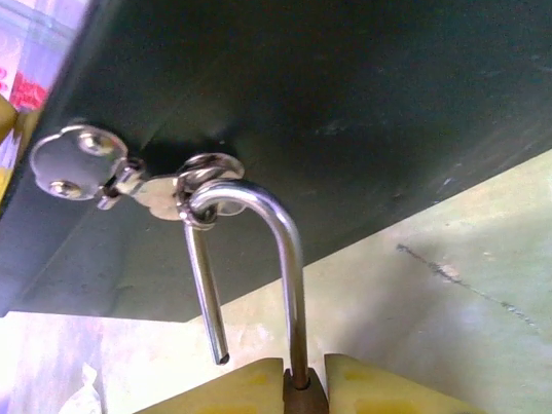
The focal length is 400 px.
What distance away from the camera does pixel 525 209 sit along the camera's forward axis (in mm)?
84

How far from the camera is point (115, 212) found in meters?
0.09

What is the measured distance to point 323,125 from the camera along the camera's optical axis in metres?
0.07

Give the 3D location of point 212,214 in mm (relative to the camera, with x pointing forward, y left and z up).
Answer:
(76, 12, -1)

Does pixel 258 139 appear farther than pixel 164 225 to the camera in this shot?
No

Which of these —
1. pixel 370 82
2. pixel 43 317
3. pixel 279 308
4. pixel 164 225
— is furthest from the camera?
pixel 43 317

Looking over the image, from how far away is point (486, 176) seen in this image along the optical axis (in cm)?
9.1

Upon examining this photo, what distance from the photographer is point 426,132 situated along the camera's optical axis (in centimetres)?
7.5

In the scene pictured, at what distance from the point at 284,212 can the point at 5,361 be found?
0.63m

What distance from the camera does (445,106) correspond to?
0.227 ft

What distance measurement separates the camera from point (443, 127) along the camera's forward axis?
0.07 meters

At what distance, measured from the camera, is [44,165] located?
6.8cm

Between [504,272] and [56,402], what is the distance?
36.1 cm

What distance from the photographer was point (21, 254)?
0.10m

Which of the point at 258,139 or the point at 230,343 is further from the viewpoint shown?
the point at 230,343

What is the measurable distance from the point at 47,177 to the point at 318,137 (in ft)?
0.15

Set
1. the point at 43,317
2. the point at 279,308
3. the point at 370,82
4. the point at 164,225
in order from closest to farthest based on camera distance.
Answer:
1. the point at 370,82
2. the point at 164,225
3. the point at 279,308
4. the point at 43,317

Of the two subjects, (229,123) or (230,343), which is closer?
(229,123)

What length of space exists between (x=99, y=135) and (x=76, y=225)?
0.04 metres

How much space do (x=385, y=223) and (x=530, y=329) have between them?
0.143 feet

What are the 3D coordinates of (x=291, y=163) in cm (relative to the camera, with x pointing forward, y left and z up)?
(8.0, -0.3, 0.9)

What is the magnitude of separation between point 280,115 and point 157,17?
2.5cm

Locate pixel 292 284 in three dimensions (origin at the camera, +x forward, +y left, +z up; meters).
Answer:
(0.076, -0.003, -0.015)
